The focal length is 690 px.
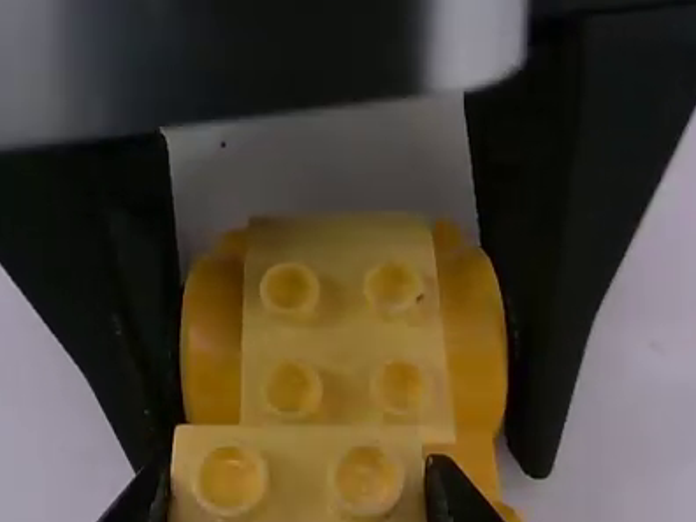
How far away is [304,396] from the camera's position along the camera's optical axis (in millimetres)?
101

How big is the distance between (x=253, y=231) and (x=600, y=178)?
56mm

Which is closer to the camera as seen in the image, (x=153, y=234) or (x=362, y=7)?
(x=362, y=7)

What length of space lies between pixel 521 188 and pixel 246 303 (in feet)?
0.153

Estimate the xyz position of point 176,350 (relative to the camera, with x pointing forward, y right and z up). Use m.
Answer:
(0.123, -0.031, -0.016)

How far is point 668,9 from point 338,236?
57mm

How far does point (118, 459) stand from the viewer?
5.39 inches

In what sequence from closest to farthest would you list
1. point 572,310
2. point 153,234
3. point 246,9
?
point 246,9, point 572,310, point 153,234

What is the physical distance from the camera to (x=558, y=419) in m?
0.122

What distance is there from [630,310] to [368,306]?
0.073m

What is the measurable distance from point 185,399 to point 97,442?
0.033 meters

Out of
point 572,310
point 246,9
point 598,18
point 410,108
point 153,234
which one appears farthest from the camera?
point 410,108

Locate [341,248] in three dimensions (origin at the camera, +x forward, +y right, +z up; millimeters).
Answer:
(115, -1, 2)

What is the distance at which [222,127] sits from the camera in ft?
0.572

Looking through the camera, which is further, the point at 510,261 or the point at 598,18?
the point at 510,261

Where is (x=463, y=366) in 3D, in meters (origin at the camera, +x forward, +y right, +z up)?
(0.117, 0.019, -0.018)

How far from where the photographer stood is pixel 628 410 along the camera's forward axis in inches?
5.66

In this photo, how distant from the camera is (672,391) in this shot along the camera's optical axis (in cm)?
14.6

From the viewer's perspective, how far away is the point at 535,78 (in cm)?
9.8

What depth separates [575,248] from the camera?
0.334 ft

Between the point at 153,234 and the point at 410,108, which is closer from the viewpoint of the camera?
the point at 153,234

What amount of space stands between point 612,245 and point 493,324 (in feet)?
0.083

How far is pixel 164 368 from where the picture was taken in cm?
11.8
